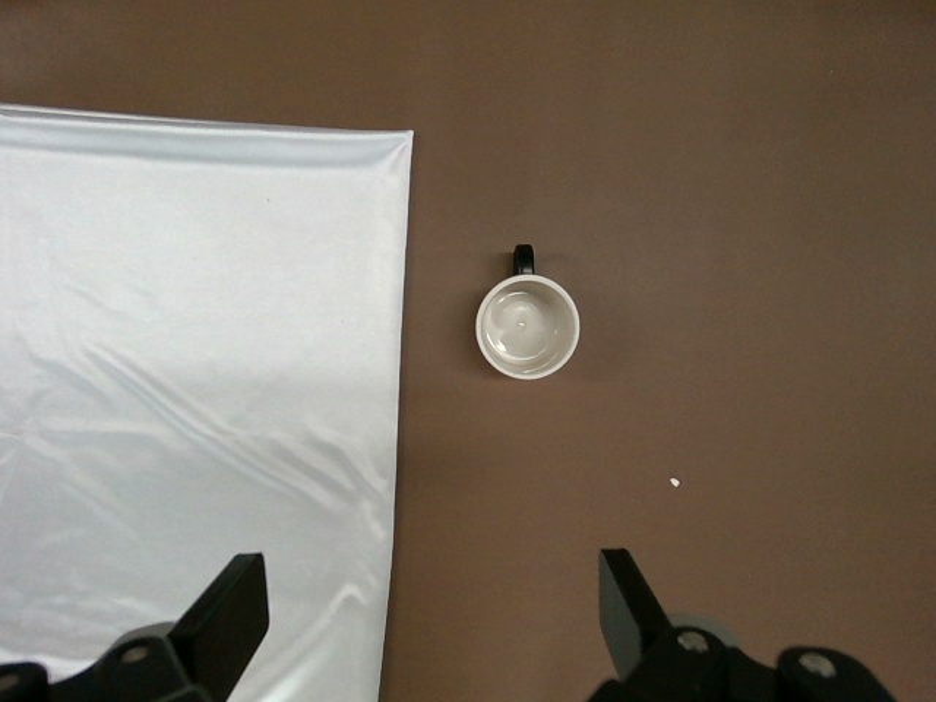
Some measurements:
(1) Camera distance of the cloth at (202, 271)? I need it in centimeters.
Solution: 58.3 cm
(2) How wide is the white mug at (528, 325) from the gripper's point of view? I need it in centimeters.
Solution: 10.2 cm
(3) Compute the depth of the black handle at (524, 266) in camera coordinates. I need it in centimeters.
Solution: 58.3 cm
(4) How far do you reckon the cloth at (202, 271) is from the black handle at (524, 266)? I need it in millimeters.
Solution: 333 mm
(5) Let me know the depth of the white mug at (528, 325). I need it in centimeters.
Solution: 59.5 cm
